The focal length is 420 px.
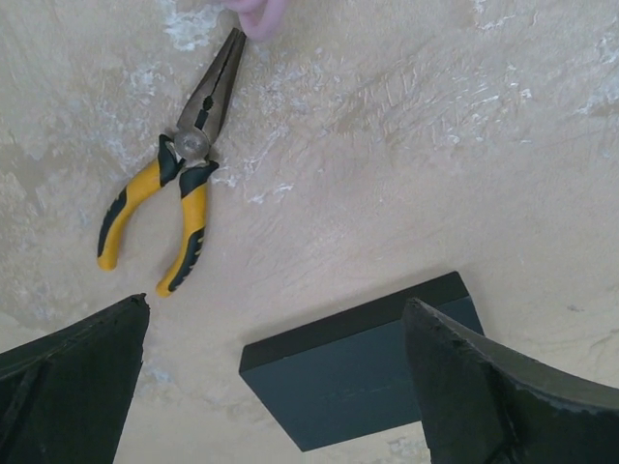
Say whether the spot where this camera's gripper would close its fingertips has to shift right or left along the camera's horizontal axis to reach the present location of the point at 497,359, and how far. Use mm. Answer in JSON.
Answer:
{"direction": "right", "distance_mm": 53}

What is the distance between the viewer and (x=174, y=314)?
28.8 centimetres

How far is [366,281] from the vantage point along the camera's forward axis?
0.271 meters

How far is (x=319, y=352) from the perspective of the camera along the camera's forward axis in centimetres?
26.9

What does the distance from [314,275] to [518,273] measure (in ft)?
0.426

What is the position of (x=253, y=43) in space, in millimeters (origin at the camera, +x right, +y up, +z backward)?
(-27, 92, -202)

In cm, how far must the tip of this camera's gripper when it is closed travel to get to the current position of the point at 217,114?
10.9

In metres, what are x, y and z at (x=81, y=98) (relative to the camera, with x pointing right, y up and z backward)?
(-0.120, 0.071, -0.215)

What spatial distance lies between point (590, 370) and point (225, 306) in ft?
0.889

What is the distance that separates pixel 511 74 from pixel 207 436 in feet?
1.152

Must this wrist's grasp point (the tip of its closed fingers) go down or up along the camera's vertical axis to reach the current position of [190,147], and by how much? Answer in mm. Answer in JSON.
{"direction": "up", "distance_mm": 70}

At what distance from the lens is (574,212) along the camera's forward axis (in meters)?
0.245

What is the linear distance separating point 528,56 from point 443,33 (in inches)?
1.73

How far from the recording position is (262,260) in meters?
0.264

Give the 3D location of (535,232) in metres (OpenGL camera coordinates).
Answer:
(0.135, 0.000, -0.252)

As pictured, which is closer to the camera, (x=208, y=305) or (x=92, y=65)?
(x=92, y=65)

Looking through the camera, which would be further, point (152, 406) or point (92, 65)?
point (152, 406)

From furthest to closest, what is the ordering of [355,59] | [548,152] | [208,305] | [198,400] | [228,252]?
1. [198,400]
2. [208,305]
3. [228,252]
4. [548,152]
5. [355,59]

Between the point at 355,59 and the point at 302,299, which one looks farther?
the point at 302,299

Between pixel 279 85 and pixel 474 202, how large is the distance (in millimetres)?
128

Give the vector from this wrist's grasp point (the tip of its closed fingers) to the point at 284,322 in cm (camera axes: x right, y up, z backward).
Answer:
(-0.5, -3.8, -14.2)

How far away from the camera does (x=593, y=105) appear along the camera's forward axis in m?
0.215

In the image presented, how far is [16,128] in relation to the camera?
0.223m

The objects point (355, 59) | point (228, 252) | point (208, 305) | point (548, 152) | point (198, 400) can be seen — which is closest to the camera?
point (355, 59)

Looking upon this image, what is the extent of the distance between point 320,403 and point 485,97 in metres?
0.222

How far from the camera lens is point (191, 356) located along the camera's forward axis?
0.308 meters

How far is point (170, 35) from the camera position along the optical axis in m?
0.200
